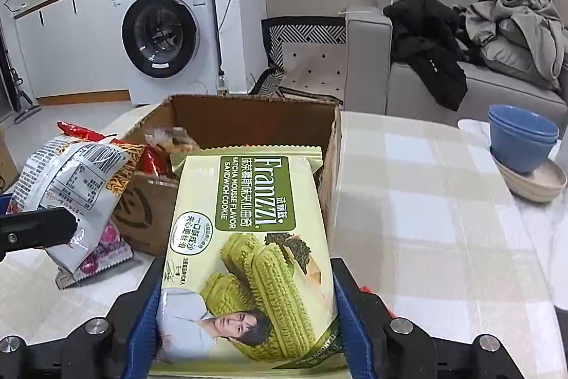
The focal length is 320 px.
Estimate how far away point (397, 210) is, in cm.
34.5
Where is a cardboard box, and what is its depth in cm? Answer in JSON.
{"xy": [212, 120], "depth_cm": 40.2}
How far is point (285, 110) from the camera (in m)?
0.37
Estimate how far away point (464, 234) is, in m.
0.30
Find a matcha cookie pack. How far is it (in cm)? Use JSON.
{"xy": [246, 303], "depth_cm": 9.0}
